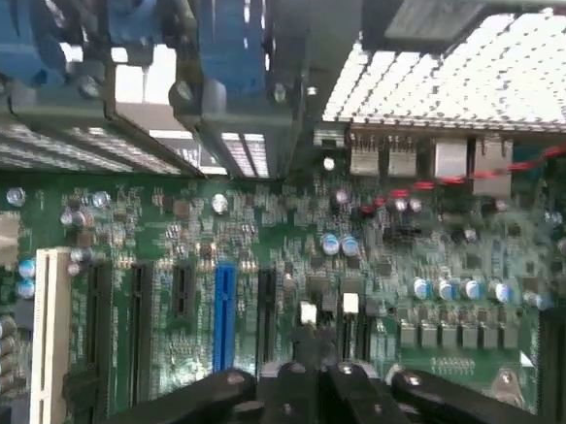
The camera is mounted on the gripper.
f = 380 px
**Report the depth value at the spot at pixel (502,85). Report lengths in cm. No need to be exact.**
roughly 11 centimeters

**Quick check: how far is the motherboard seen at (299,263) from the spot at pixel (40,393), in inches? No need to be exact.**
roughly 5 inches

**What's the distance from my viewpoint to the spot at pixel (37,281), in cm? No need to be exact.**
roughly 18 centimeters

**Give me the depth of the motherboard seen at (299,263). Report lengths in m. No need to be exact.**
roughly 0.19 meters

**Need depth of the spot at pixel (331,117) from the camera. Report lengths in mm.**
roughly 149 millimeters

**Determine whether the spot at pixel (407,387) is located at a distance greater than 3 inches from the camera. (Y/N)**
Y

